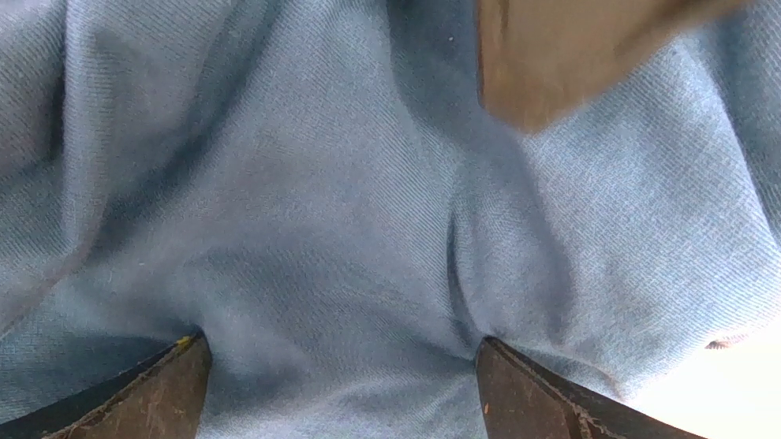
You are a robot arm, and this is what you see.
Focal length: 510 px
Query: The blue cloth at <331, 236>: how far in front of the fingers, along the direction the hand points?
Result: approximately 1.2 cm
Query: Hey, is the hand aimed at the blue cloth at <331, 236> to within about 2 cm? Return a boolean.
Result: false
